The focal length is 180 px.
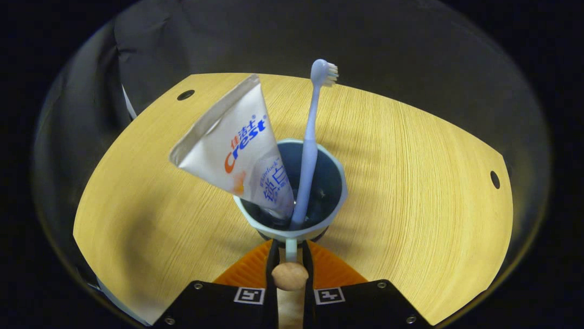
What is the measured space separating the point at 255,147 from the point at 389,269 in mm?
220

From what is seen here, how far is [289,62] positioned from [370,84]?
0.19 m

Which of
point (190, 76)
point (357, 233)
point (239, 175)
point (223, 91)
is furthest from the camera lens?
point (190, 76)

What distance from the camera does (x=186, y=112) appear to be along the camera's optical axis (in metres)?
0.33

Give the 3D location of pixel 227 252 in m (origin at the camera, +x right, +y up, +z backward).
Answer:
(-0.079, -0.121, -0.176)

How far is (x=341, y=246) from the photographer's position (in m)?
0.18

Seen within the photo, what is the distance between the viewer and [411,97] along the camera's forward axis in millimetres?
278

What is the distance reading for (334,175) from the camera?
124 millimetres

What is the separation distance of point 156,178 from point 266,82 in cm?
32.8

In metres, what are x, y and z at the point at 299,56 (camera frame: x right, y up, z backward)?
(0.018, 0.263, -0.304)

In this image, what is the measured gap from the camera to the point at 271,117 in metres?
0.30

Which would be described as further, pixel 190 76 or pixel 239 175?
pixel 190 76

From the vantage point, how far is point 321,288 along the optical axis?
6.8 cm

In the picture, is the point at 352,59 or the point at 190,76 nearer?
the point at 352,59

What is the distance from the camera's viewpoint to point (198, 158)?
0.167 ft

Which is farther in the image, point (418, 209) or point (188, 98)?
point (188, 98)

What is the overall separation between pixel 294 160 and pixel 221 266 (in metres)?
0.17

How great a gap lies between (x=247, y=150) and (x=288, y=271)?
8.1cm

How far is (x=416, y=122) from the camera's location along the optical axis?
277 millimetres

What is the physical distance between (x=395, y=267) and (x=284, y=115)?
318 mm

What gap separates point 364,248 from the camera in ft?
0.56

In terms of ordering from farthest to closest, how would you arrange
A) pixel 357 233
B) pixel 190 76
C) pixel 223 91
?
pixel 190 76 > pixel 223 91 > pixel 357 233

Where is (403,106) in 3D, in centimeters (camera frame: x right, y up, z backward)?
(24.1, 14.2, -29.9)
